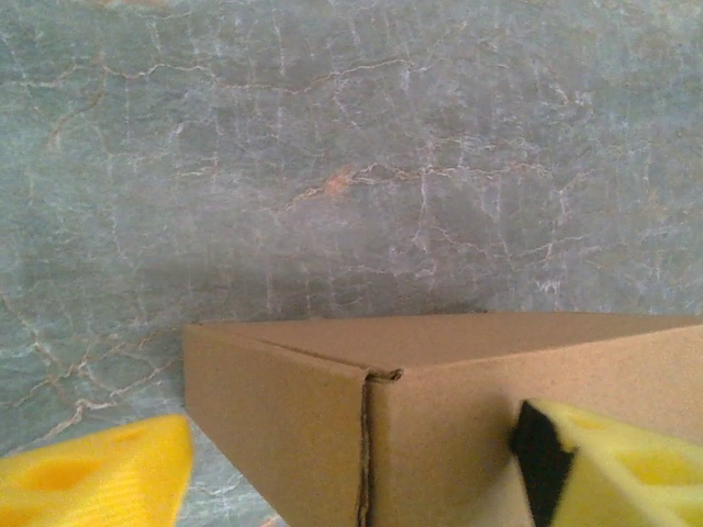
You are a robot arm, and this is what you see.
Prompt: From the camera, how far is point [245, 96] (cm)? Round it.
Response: 20cm.

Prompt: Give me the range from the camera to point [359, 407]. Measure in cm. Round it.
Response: 8cm.

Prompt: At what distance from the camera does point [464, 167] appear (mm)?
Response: 279mm.

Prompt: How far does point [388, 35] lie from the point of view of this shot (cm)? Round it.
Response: 24cm.

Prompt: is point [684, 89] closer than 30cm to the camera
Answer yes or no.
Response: No.

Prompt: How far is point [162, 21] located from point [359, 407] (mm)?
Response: 182mm.

